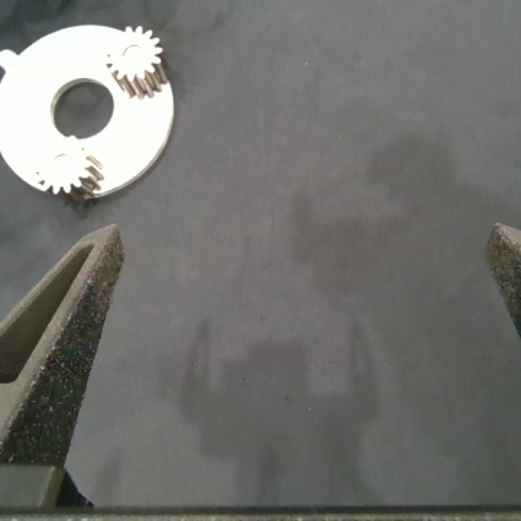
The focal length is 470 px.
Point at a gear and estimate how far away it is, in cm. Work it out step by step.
Position in the image: (133, 62)
Endpoints: (109, 67), (160, 58)
Span in the image = sqrt((160 - 109)^2 + (67 - 58)^2) = 52 px
Physical span ≈ 3.8 cm
Depth = focal length * physical span / span in the image = 470 * 3.8 / 52 = 34.3 cm
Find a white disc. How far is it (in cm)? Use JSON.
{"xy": [62, 62], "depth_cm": 35.8}
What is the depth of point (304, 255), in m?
0.341
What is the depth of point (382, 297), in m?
0.334
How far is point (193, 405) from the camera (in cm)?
32.8
